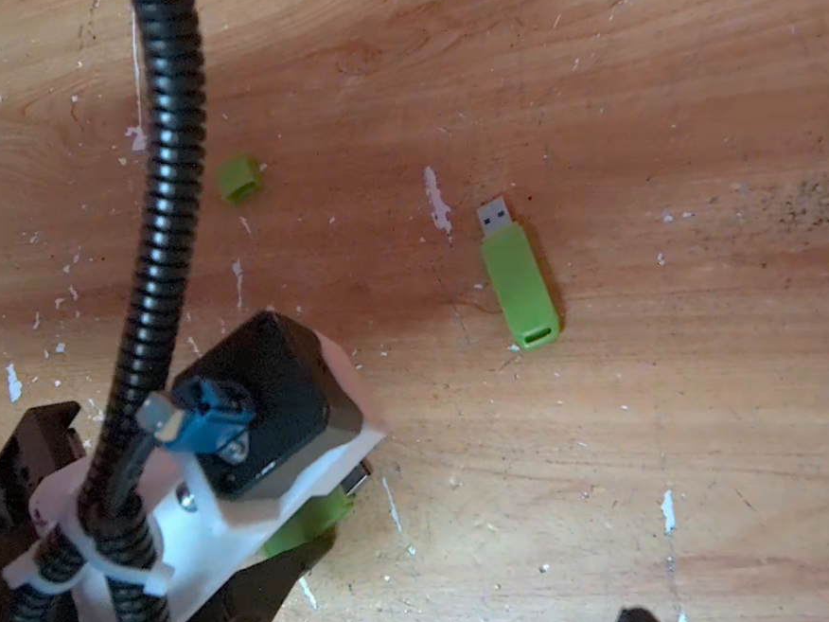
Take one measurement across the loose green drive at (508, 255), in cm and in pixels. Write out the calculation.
True size ~ 5.6 cm
Edge pixels: (488, 202), (543, 344)
Size in the image = sqrt((543 - 488)**2 + (344 - 202)**2) = 152 px
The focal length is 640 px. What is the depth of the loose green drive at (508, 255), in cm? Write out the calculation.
Distance = focal length * true size / size in the image = 640 * 5.6 / 152 = 23.6 cm
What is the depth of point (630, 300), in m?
0.233
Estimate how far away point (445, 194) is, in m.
0.265
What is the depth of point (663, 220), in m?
0.232
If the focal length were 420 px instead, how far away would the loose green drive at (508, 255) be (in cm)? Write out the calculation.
Distance = focal length * true size / size in the image = 420 * 5.6 / 152 = 15.5 cm
